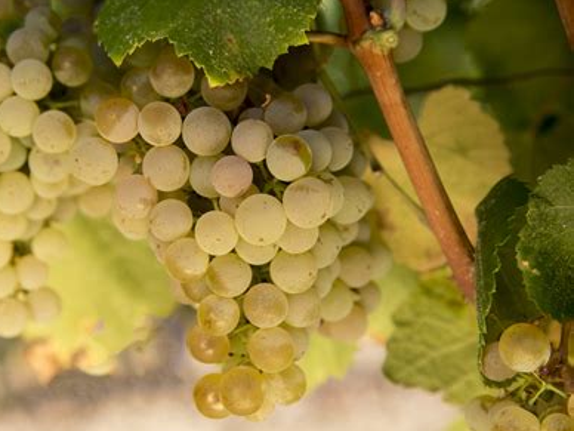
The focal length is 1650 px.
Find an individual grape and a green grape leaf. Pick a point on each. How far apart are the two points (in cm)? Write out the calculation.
Individual grape: at (524, 347), depth ≈ 46.2 cm
Green grape leaf: at (454, 163), depth ≈ 59.4 cm
Offset across the image ≈ 5.7 cm
Depth offset = 59.4 - 46.2 = 13.2 cm
Distance = √(offset across the image² + depth offset²) = √(5.7² + 13.2²) = 14.4 cm
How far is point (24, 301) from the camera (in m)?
0.586
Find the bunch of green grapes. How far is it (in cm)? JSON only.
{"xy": [246, 222], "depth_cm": 47.2}
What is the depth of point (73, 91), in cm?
54.5
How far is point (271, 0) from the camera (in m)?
0.465
